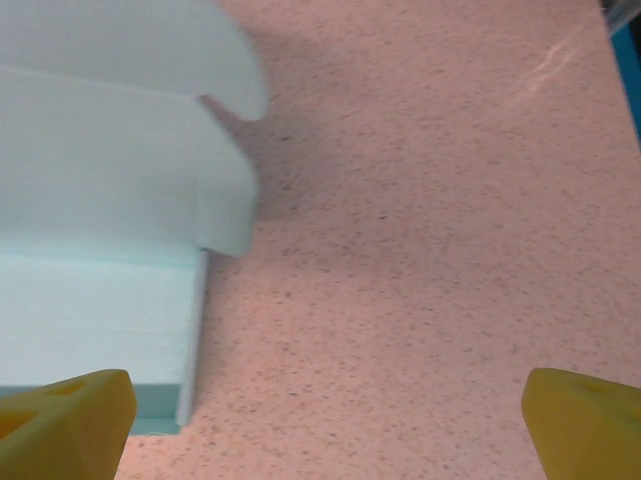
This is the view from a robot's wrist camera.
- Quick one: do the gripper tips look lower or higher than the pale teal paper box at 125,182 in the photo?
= lower
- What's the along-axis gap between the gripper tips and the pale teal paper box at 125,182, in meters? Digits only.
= 0.12
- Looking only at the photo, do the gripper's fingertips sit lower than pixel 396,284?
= yes
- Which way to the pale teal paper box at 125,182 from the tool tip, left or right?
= left
